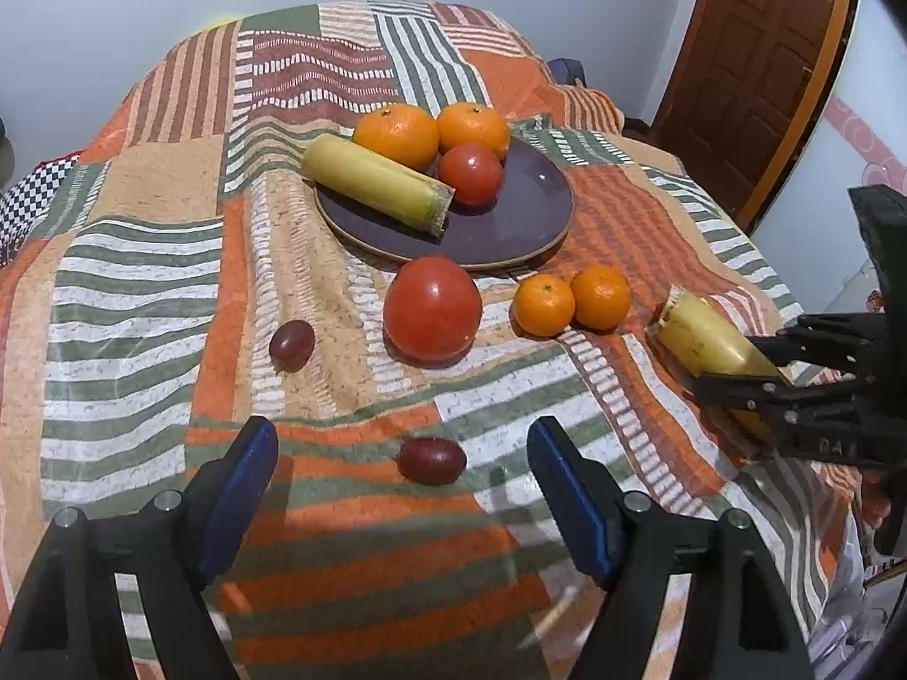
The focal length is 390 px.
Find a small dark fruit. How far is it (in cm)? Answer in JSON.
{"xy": [292, 346], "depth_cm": 18.9}
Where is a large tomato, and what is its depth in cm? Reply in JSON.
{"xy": [433, 300], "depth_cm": 17.2}
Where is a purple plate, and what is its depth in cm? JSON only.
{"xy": [528, 217], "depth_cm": 26.8}
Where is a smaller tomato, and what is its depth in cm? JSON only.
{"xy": [468, 168], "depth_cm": 25.2}
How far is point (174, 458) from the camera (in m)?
0.140
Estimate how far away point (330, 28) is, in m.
0.422
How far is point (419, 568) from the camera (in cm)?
11.2
